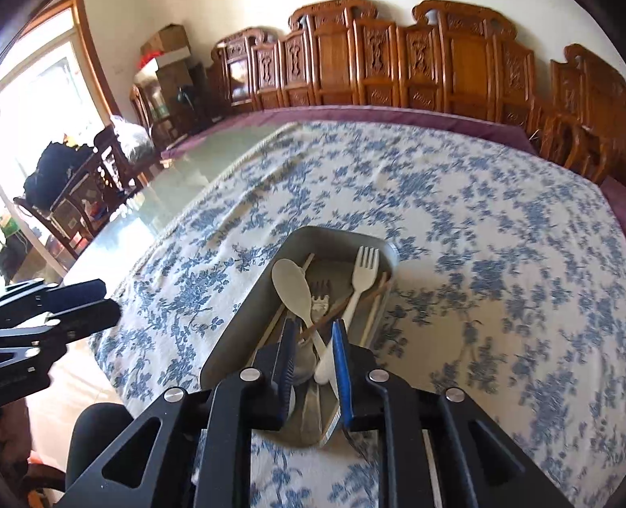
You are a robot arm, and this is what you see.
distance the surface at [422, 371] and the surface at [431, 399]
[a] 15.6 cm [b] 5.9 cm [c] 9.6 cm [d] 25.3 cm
a
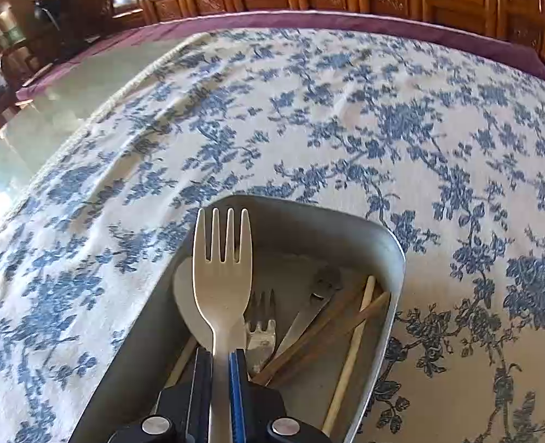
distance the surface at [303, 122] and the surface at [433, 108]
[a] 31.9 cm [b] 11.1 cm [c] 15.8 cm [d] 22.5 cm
c
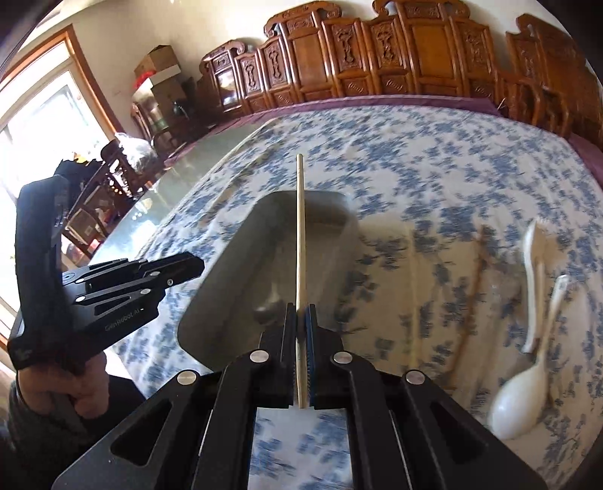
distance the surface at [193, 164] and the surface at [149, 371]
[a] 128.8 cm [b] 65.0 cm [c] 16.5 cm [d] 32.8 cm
b
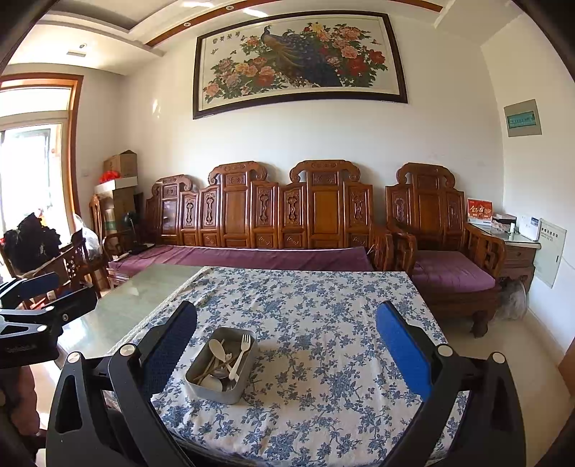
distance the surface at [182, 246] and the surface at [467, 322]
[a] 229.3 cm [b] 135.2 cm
a
